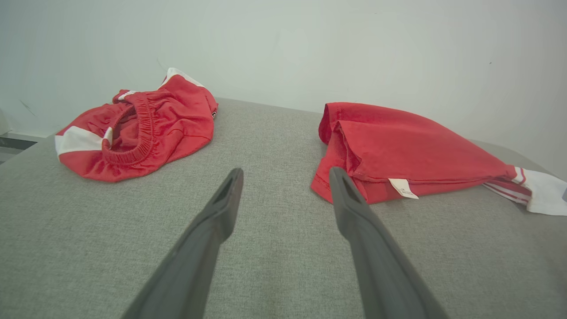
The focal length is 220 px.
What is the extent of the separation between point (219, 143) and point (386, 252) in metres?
0.282

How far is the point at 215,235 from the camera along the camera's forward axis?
0.078m

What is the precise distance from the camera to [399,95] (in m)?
0.677

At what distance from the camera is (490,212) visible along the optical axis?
291 mm

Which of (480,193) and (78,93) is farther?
(78,93)

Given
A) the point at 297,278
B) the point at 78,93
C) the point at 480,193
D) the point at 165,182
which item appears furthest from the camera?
the point at 78,93

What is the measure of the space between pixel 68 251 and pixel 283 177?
217 millimetres

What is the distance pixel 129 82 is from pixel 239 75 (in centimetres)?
34.1

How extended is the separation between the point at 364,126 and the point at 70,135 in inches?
14.13

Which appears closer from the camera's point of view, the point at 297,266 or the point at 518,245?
the point at 297,266

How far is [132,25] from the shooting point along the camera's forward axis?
559 millimetres

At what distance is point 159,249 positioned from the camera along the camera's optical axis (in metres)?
0.187

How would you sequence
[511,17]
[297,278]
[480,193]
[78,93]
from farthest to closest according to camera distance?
[78,93]
[511,17]
[480,193]
[297,278]

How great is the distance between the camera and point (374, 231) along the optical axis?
0.237 feet

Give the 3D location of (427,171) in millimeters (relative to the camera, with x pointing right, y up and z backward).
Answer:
(188, -3, -284)

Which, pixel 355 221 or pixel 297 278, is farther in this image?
pixel 297 278

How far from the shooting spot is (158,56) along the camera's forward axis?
0.602 metres

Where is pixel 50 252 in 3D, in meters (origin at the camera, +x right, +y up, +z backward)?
(-0.199, -0.071, -0.169)

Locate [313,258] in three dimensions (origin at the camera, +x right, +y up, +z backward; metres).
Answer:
(0.027, -0.085, -0.204)

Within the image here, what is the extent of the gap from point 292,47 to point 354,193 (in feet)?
2.033

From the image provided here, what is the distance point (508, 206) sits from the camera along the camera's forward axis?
1.011 feet

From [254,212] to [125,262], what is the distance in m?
0.120

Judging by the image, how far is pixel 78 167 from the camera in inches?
8.91
